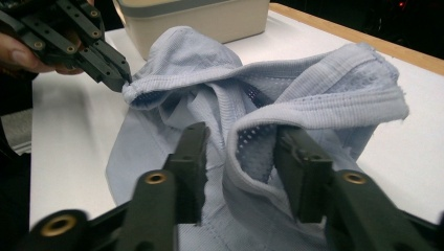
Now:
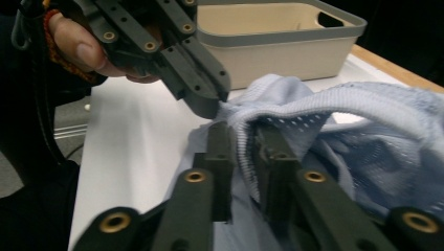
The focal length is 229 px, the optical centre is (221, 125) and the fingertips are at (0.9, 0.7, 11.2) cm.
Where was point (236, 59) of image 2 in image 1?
[161, 27]
